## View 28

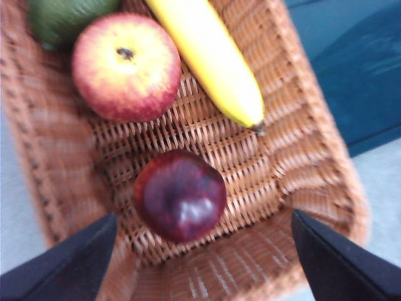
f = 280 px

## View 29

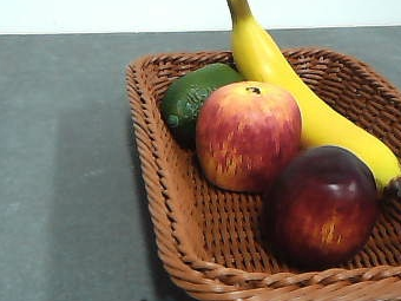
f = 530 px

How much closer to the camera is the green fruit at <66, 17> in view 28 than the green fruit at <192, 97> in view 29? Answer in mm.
202

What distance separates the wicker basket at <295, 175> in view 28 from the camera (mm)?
227

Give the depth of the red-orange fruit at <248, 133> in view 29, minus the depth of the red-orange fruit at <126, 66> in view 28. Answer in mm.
160

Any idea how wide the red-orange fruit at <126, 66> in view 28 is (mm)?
68

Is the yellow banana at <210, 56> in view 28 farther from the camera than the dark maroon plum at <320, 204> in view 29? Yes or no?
No

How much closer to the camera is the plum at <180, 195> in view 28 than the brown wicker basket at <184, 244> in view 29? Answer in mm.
62

